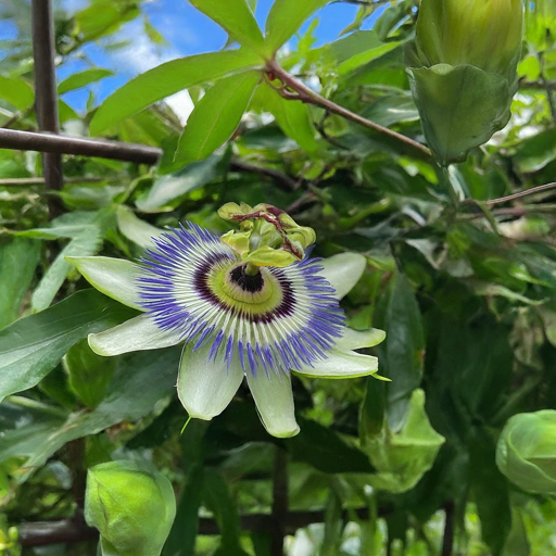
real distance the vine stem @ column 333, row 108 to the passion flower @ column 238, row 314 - 0.06 m
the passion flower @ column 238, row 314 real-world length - 0.08 m
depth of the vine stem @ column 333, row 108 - 0.24 m
